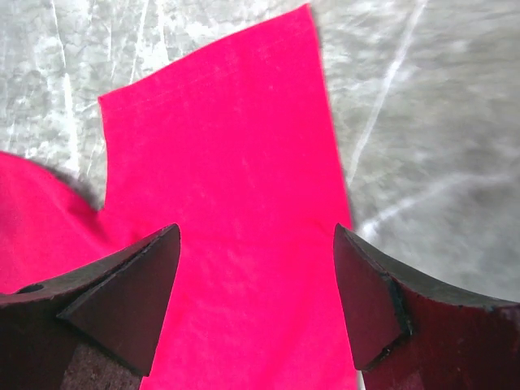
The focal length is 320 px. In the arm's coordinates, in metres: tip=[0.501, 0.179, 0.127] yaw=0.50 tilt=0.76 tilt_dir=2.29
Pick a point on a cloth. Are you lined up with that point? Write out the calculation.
Cloth: pixel (221, 142)
Spot straight below the gripper: (289, 198)
Error right in the image ≈ -0.056 m
Error up in the image ≈ 0.044 m
Image right, in the arm's axes = (cos(yaw), sin(yaw)) = (cos(0.50), sin(0.50)) = (0.878, 0.479)
Image up, in the arm's axes = (-sin(yaw), cos(yaw)) = (-0.479, 0.878)
Move = error right * image right + error up * image up = -0.056 * (0.878, 0.479) + 0.044 * (-0.479, 0.878) = (-0.070, 0.012) m
New position = tip + move = (0.501, 0.179) + (-0.070, 0.012) = (0.431, 0.191) m
Length of the move = sqrt((-0.070)^2 + 0.012^2) = 0.071 m
Lined up (within 0.02 m)? 0.071 >= 0.02, so no
